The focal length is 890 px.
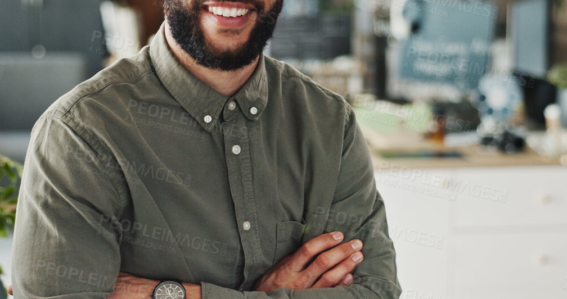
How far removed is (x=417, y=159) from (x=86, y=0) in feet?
11.3

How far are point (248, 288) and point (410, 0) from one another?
8.02 feet

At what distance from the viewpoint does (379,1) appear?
5.95 meters

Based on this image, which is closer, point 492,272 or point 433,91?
point 492,272

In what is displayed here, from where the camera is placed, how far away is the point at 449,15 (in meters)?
3.54

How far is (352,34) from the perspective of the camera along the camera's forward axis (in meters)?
6.03

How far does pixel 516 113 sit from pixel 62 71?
97.4 inches

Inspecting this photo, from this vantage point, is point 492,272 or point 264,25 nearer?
point 264,25

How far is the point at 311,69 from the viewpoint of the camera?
5.19 meters

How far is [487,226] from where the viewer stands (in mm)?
3098

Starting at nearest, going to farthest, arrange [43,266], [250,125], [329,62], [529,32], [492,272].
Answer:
1. [43,266]
2. [250,125]
3. [492,272]
4. [529,32]
5. [329,62]

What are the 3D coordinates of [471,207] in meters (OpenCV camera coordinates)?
(0.63, 0.19, 3.07)

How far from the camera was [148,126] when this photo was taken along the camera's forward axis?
1.38 m

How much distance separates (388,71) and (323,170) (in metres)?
4.43

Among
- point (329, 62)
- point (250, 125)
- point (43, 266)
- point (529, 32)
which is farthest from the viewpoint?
point (329, 62)

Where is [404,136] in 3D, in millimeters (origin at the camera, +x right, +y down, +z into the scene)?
(440, -49, 3325)

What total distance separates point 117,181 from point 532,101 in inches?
97.6

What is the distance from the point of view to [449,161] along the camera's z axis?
3.06 m

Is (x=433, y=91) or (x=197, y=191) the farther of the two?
(x=433, y=91)

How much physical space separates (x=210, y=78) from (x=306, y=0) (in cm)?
496

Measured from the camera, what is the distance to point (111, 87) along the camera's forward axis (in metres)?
1.39

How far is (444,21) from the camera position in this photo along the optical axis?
11.6 ft

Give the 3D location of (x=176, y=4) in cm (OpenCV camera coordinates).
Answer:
(-17, -23, 140)
